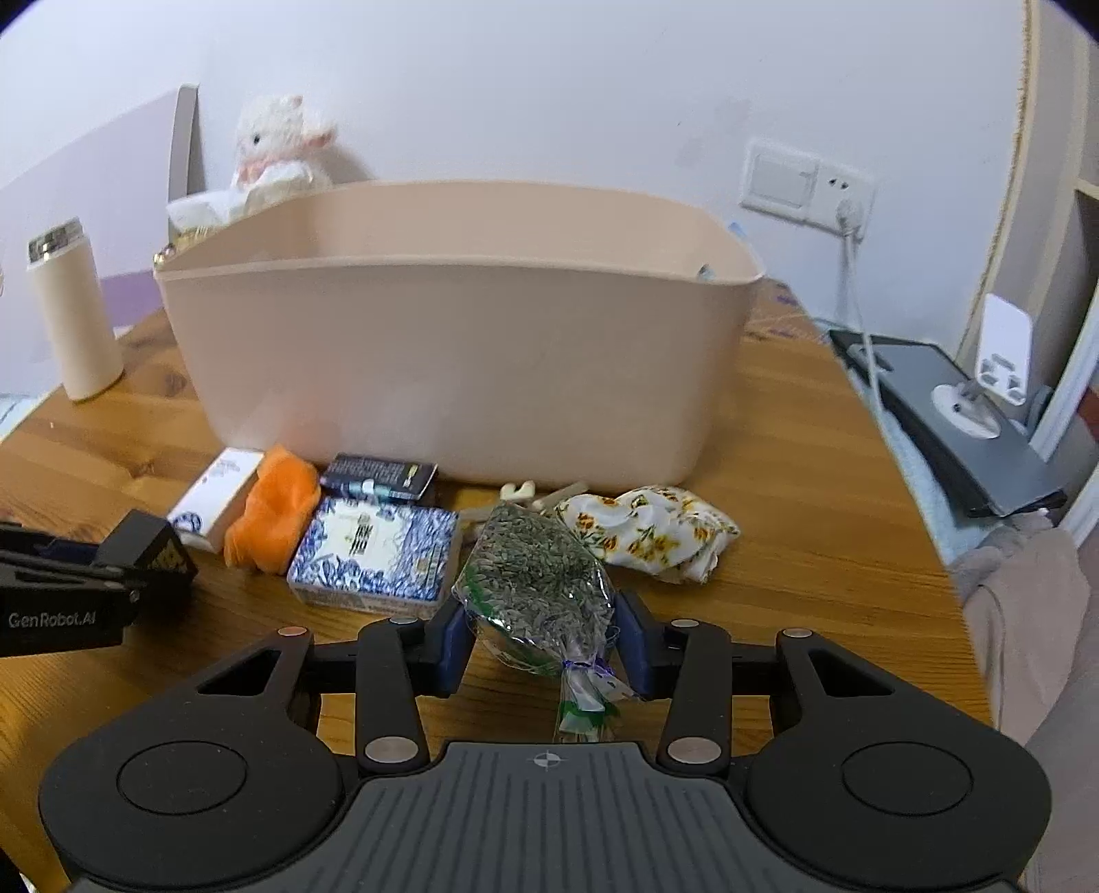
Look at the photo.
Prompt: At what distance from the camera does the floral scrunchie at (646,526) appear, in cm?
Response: 20.7 cm.

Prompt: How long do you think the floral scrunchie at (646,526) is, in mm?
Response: 75 mm.

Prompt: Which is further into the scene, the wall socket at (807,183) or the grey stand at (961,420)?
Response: The wall socket.

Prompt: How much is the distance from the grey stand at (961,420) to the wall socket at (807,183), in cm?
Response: 33.7 cm.

